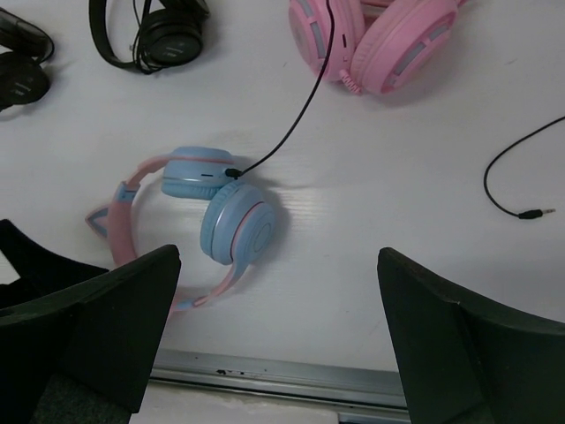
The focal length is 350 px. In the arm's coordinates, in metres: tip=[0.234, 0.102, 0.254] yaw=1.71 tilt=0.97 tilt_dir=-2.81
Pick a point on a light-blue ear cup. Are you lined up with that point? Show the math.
Light-blue ear cup: at (187, 178)
Going straight down, the gripper lands at: (344, 242)
Gap right in the image ≈ -0.144 m
Gap up in the image ≈ 0.064 m
Image right, in the arm's axes = (cos(yaw), sin(yaw)) = (cos(1.71), sin(1.71)) = (-0.139, 0.990)
Image up, in the arm's axes = (-sin(yaw), cos(yaw)) = (-0.990, -0.139)
Move = gap right · image right + gap up · image up = -0.144 · (-0.139, 0.990) + 0.064 · (-0.990, -0.139) = (-0.043, -0.151) m
Target = tip + move = (0.234, 0.102) + (-0.043, -0.151) = (0.191, -0.049) m
Length of the move = √((-0.043)² + (-0.151)²) = 0.157 m
Lined up (within 0.02 m)? 0.157 ≥ 0.02, so no
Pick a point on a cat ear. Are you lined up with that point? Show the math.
Cat ear: at (97, 220)
Going straight down, the gripper lands at: (344, 242)
Gap right in the image ≈ -0.297 m
Gap up in the image ≈ 0.026 m
Image right, in the arm's axes = (cos(yaw), sin(yaw)) = (cos(1.71), sin(1.71)) = (-0.139, 0.990)
Image up, in the arm's axes = (-sin(yaw), cos(yaw)) = (-0.990, -0.139)
Move = gap right · image right + gap up · image up = -0.297 · (-0.139, 0.990) + 0.026 · (-0.990, -0.139) = (0.016, -0.298) m
Target = tip + move = (0.234, 0.102) + (0.016, -0.298) = (0.250, -0.196) m
Length of the move = √(0.016² + (-0.298)²) = 0.298 m
Lined up (within 0.02 m)? 0.298 ≥ 0.02, so no
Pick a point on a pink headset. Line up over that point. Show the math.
Pink headset: at (375, 59)
Going straight down, the gripper lands at: (344, 242)
Gap right in the image ≈ 0.039 m
Gap up in the image ≈ 0.159 m
Image right, in the arm's axes = (cos(yaw), sin(yaw)) = (cos(1.71), sin(1.71)) = (-0.139, 0.990)
Image up, in the arm's axes = (-sin(yaw), cos(yaw)) = (-0.990, -0.139)
Move = gap right · image right + gap up · image up = 0.039 · (-0.139, 0.990) + 0.159 · (-0.990, -0.139) = (-0.163, 0.017) m
Target = tip + move = (0.234, 0.102) + (-0.163, 0.017) = (0.071, 0.119) m
Length of the move = √((-0.163)² + 0.017²) = 0.164 m
Lined up before the move (within 0.02 m)? 0.164 ≥ 0.02, so no
